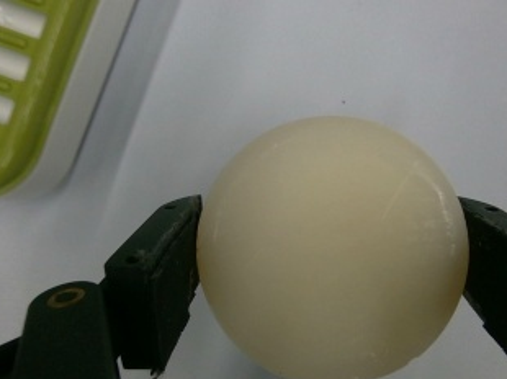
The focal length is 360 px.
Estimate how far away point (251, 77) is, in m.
0.145
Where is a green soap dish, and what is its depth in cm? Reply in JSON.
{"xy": [13, 138], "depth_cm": 10.6}
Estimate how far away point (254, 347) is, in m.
0.079
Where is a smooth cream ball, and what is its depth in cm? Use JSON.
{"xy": [334, 232], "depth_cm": 7.5}
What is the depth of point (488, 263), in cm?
8.1
